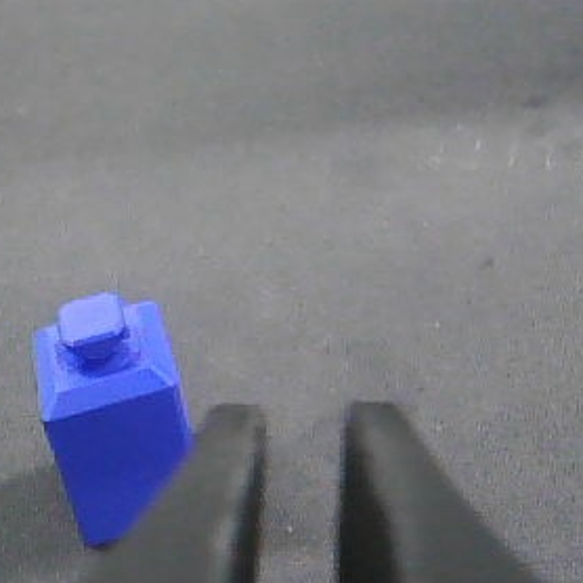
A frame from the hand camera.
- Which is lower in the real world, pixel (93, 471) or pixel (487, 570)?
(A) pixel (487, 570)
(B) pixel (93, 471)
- (B)
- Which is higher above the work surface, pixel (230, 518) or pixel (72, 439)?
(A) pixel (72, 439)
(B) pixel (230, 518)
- (B)
